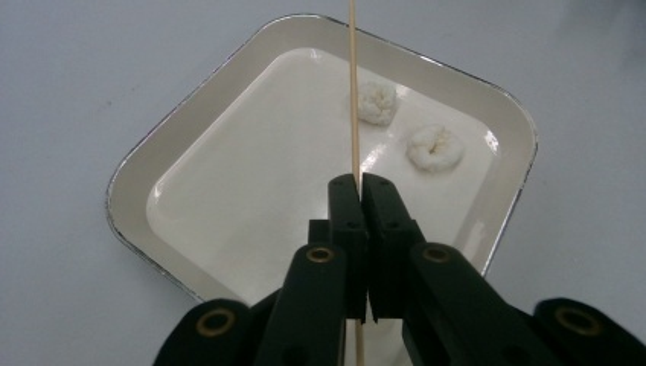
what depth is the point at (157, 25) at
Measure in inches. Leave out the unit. 8.3
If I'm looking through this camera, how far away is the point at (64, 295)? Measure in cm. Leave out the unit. 13.6
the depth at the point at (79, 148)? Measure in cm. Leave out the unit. 16.9
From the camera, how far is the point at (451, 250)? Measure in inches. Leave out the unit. 2.8
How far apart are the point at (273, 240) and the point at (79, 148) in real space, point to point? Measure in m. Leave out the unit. 0.115
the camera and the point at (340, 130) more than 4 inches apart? yes
